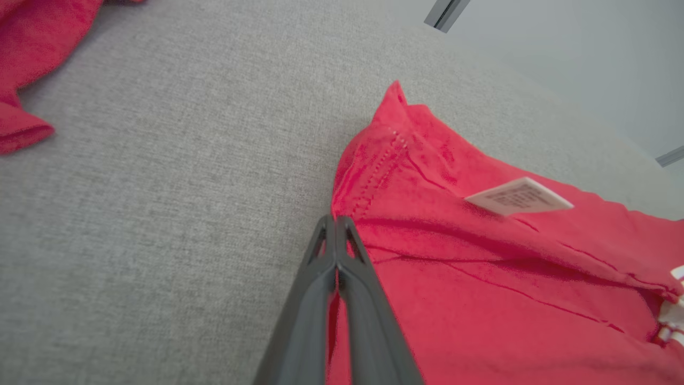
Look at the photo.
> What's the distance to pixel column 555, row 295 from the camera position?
approx. 6 inches
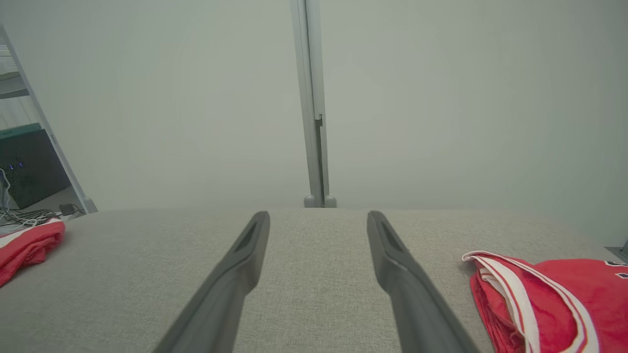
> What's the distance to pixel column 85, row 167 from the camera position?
approx. 37 inches
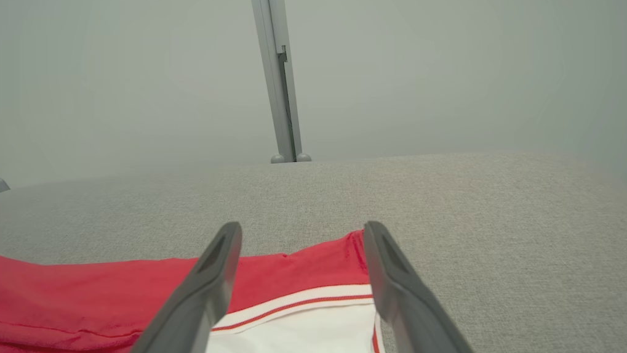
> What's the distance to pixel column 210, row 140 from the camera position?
approx. 33 inches
